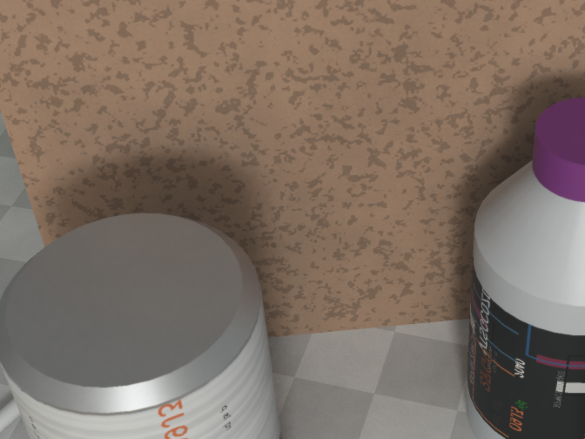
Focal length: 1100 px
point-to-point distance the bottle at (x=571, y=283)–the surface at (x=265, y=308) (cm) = 14
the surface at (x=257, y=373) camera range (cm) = 27
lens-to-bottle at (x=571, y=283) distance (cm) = 30
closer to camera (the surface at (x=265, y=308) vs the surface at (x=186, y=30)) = surface at (x=186, y=30)
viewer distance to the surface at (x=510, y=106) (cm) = 35
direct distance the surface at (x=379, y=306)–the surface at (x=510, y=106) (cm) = 10
